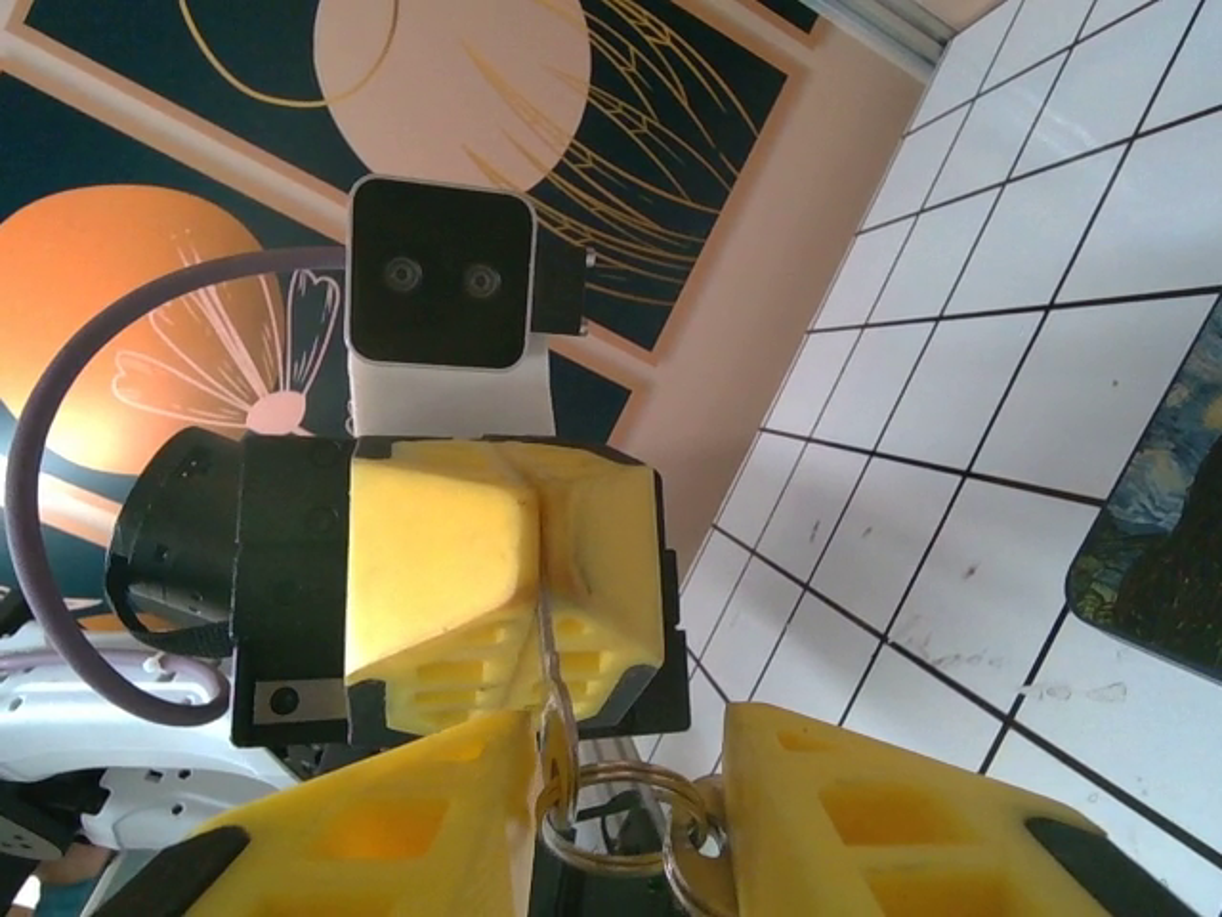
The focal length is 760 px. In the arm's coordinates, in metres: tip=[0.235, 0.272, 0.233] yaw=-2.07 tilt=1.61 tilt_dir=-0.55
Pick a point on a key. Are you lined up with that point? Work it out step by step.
Key: at (552, 669)
Going straight down, the gripper lands at: (682, 769)
Offset right in the picture ~ -0.003 m
Offset up in the picture ~ 0.011 m
Picture right, in the arm's axes = (cos(yaw), sin(yaw)) = (cos(-2.07), sin(-2.07)) = (-0.479, -0.878)
Picture up, in the arm's axes = (-sin(yaw), cos(yaw)) = (0.878, -0.479)
Move = offset right * picture right + offset up * picture up = -0.003 * (-0.479, -0.878) + 0.011 * (0.878, -0.479) = (0.011, -0.003) m
Goal = tip + move = (0.235, 0.272) + (0.011, -0.003) = (0.246, 0.269) m
Distance to move = sqrt(0.011**2 + (-0.003)**2) = 0.011 m
Lined up (within 0.02 m)? 0.011 < 0.02, so yes
